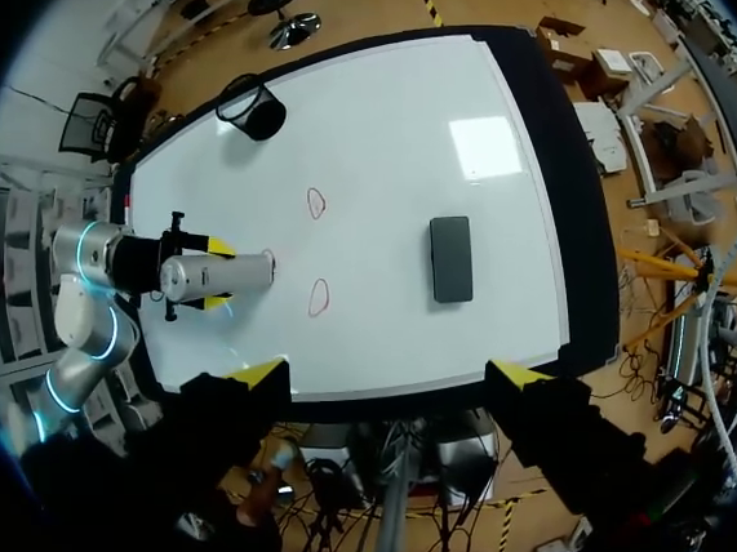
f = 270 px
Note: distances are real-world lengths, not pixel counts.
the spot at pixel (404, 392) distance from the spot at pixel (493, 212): 30.0 centimeters
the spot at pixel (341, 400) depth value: 41.1 centimeters
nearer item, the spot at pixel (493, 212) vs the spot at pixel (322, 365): The spot at pixel (493, 212)
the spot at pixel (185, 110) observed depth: 136.6 centimeters
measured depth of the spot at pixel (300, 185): 40.0 centimeters
